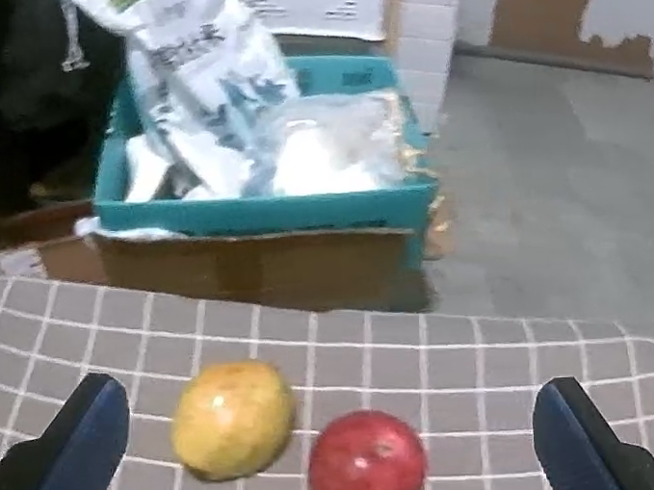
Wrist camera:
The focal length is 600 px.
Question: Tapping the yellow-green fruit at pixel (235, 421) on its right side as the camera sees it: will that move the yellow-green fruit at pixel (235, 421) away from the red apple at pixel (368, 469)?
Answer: yes

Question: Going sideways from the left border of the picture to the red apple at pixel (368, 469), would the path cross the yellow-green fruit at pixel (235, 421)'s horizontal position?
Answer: yes

